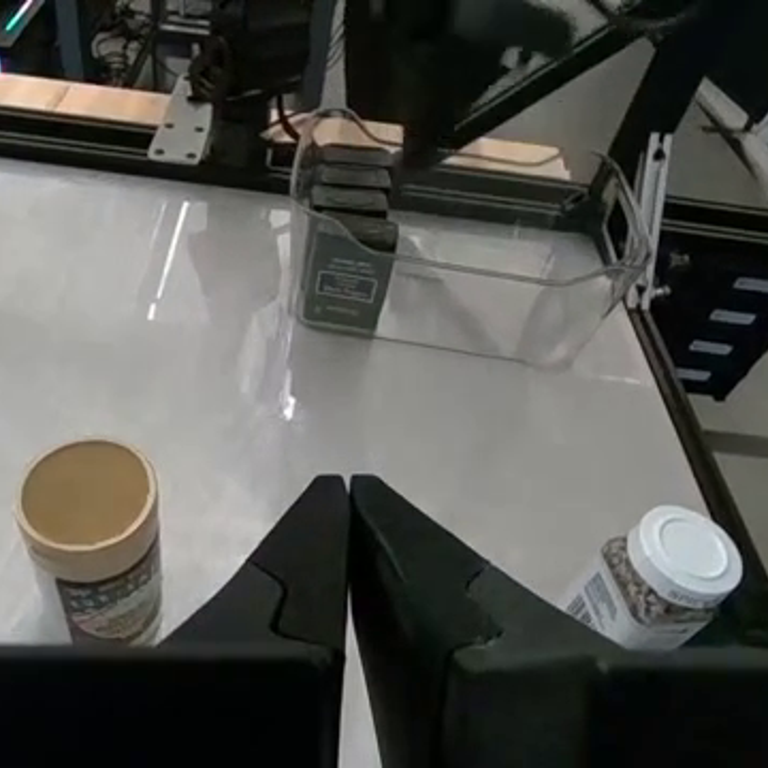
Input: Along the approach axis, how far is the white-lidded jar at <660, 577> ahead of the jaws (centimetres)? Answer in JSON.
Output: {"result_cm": 15.2}
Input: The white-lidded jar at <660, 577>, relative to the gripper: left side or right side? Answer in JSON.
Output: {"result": "right"}
